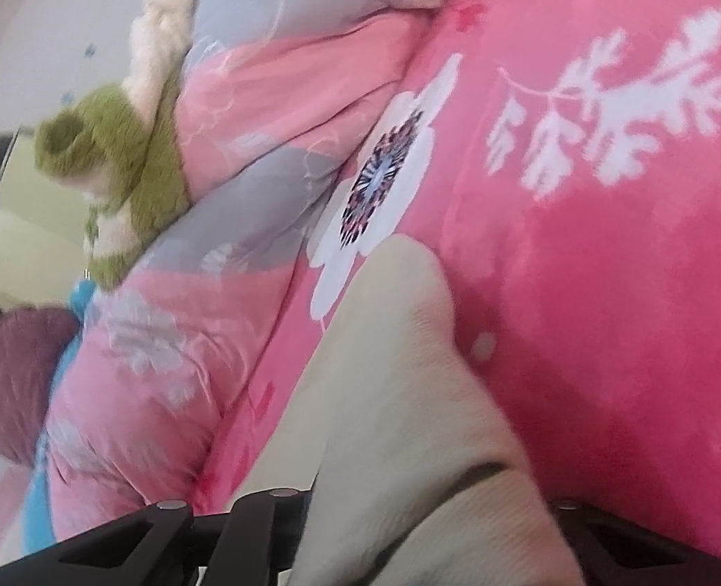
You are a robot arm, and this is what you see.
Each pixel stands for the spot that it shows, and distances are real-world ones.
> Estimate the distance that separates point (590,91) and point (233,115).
roughly 15.7 inches
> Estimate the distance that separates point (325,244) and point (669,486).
roughly 17.7 inches
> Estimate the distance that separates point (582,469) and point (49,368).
roughly 45.0 inches
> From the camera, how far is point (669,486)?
roughly 3.0 inches
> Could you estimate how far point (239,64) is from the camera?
roughly 18.2 inches
